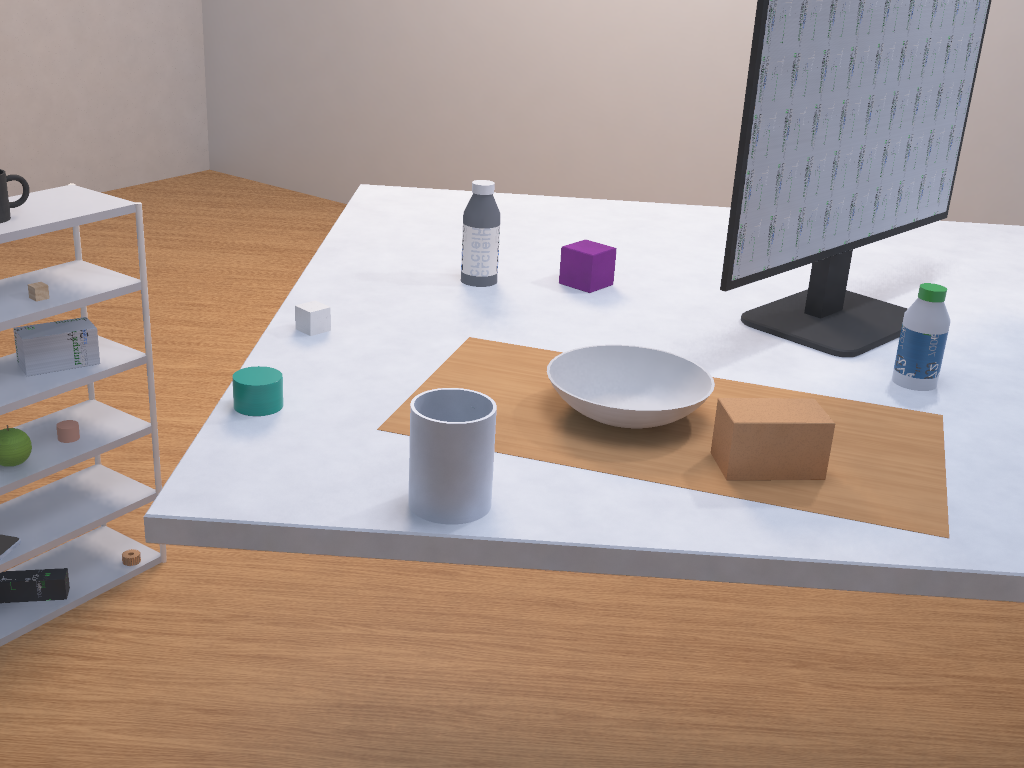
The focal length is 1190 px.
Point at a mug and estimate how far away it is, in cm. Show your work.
Location: (451, 455)
Endpoints: (450, 524), (453, 388)
Size in pixels = √((453 − 450)² + (524 − 388)²) = 136 px
True size ≈ 12.2 cm
Depth = focal length × true size / size in pixels = 1190 × 12.2 / 136 = 106.8 cm
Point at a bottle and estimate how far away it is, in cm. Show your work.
Location: (922, 340)
Endpoints: (913, 389), (934, 284)
Size in pixels = √((934 − 913)² + (389 − 284)²) = 107 px
True size ≈ 12.4 cm
Depth = focal length × true size / size in pixels = 1190 × 12.4 / 107 = 137.9 cm
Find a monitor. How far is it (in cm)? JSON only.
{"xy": [845, 152], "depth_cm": 144.2}
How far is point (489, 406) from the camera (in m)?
1.05
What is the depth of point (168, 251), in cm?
418.6
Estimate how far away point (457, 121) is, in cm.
444.4
